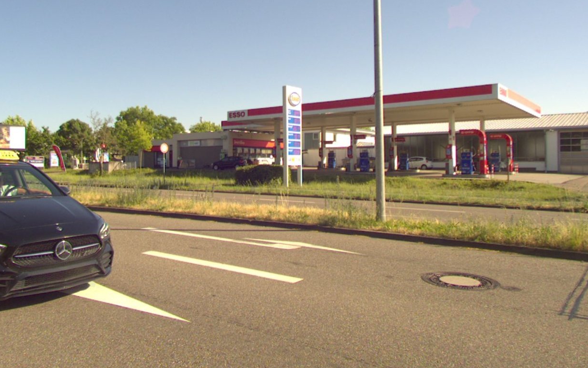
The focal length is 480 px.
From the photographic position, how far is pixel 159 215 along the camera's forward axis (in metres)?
12.1

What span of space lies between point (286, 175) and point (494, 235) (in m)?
22.9

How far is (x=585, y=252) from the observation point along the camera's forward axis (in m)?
7.58

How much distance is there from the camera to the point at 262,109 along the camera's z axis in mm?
42608

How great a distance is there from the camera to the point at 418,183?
104 feet

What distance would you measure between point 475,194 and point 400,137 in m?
36.2

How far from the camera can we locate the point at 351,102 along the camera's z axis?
37699mm

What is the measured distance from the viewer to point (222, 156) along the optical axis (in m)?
53.0

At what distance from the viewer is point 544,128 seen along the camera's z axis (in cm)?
5187

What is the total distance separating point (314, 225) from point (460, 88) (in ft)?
87.3

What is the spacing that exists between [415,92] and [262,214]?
26588 mm

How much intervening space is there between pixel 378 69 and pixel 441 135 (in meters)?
50.3

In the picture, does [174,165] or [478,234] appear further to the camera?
[174,165]

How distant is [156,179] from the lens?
39165 mm

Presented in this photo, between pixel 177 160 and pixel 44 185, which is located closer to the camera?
pixel 44 185

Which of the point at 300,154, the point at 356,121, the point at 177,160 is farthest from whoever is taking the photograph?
the point at 177,160

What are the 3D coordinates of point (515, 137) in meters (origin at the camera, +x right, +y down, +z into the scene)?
(22.92, -4.83, 53.50)

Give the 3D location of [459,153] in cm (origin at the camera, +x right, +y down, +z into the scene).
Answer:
(1203, -223, 3729)

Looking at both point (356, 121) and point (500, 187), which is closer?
point (500, 187)

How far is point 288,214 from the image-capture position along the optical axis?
10.8 meters

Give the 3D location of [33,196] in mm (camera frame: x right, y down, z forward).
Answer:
(-3214, 167, 5578)

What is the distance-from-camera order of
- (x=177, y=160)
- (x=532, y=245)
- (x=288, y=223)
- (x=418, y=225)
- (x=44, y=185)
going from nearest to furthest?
(x=44, y=185)
(x=532, y=245)
(x=418, y=225)
(x=288, y=223)
(x=177, y=160)

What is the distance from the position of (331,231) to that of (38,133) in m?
65.9
